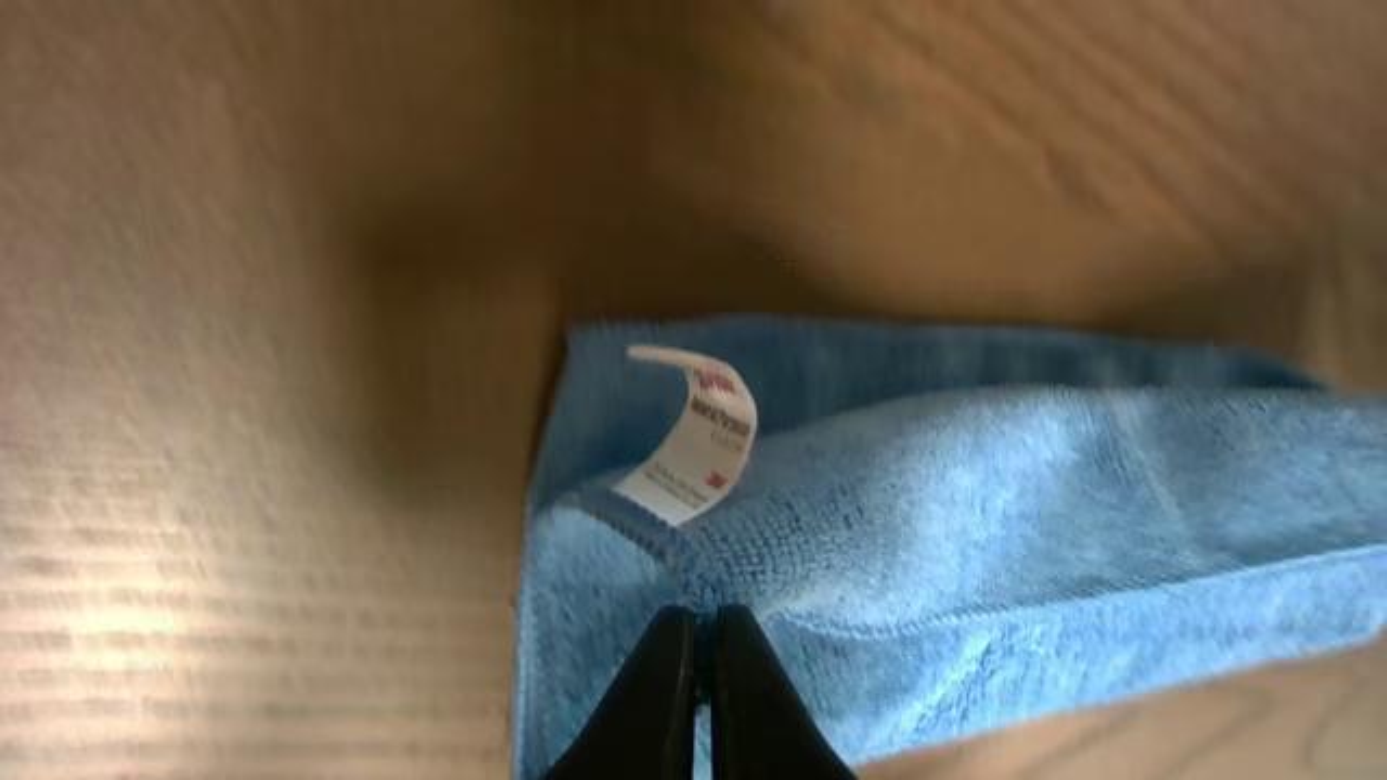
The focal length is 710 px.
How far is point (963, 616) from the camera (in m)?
0.194
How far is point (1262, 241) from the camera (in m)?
0.267
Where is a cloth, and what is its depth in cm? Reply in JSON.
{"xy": [1047, 521], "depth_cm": 20.1}
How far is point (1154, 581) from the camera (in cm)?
23.1
